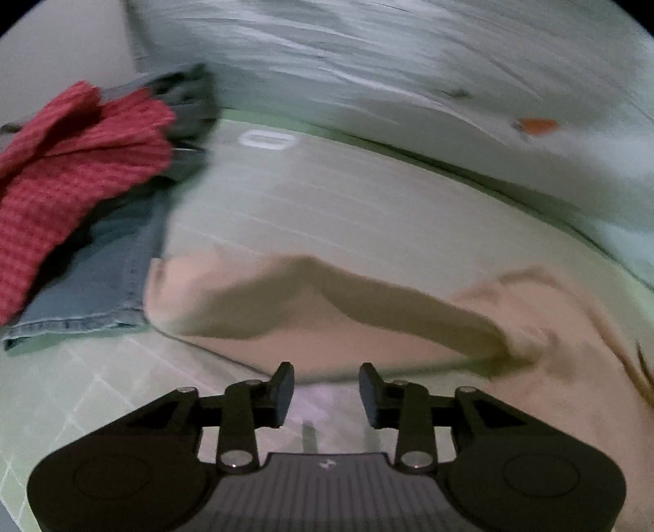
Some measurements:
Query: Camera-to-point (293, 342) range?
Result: 9.2 inches
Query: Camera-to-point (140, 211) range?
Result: 12.1 inches
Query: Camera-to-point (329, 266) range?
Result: 8.5 inches
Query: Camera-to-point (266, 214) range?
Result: 13.1 inches
